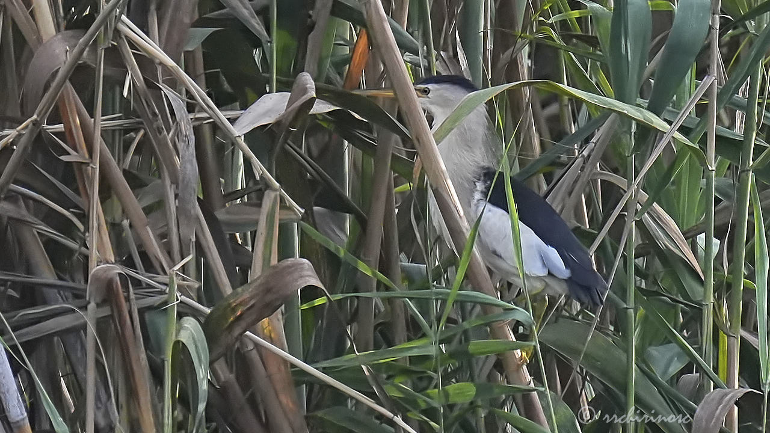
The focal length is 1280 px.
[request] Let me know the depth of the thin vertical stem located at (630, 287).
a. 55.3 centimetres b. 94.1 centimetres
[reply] b. 94.1 centimetres
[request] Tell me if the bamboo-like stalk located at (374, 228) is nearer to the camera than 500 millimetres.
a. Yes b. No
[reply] b. No
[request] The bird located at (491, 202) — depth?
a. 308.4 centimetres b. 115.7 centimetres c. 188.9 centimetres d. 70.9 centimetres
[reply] b. 115.7 centimetres
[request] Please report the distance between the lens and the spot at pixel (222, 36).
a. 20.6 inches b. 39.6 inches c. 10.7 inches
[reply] b. 39.6 inches
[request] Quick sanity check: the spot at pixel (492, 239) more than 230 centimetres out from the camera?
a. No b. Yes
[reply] a. No
